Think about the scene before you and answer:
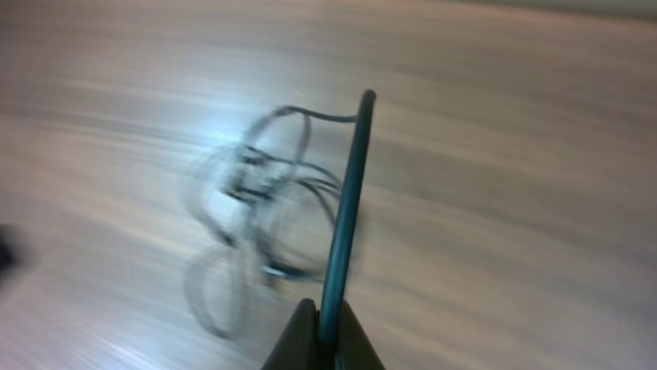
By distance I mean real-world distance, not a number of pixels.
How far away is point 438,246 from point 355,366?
13.45 inches

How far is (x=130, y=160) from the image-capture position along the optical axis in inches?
19.57

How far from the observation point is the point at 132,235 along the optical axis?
1.569ft

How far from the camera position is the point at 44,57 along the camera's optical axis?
569 millimetres

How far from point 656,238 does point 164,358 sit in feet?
1.776

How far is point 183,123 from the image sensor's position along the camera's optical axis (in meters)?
0.484

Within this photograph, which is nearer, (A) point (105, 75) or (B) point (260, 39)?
(B) point (260, 39)

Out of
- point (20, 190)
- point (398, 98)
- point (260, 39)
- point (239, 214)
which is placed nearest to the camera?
point (398, 98)

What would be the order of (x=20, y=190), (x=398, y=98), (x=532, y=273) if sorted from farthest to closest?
(x=20, y=190) → (x=398, y=98) → (x=532, y=273)

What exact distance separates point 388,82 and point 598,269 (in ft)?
0.934

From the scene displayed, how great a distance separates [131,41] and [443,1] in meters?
0.439

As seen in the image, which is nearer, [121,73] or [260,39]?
[260,39]

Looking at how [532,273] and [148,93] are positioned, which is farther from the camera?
[148,93]

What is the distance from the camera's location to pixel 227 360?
421mm

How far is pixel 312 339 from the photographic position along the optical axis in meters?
0.072

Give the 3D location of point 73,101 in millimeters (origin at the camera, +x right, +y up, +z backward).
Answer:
(-387, 127, -540)

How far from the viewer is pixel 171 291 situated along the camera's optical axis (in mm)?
451

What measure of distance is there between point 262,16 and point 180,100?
15.7 centimetres

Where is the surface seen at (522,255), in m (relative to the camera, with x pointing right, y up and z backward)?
(0.193, -0.070, -0.361)

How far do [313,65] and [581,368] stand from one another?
42.2 centimetres

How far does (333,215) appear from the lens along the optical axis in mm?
415

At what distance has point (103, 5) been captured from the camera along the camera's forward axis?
553 mm

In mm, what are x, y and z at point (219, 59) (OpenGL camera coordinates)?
(-147, 168, -484)
